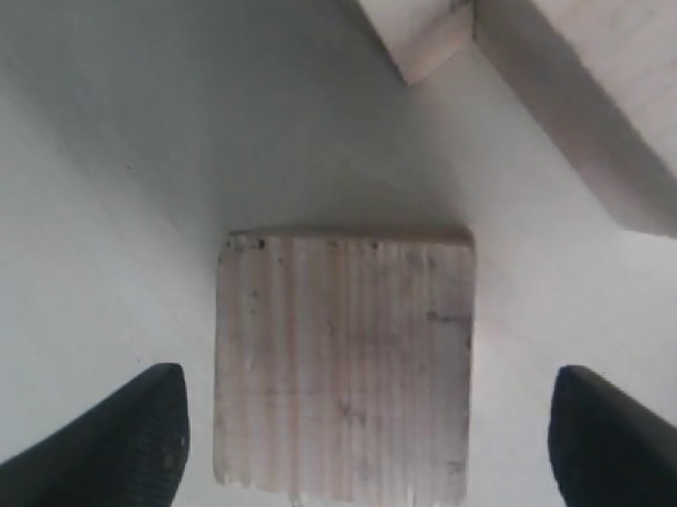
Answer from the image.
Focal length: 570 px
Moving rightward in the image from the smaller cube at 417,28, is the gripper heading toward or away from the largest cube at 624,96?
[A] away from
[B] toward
B
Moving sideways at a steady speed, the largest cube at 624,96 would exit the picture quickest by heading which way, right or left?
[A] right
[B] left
A
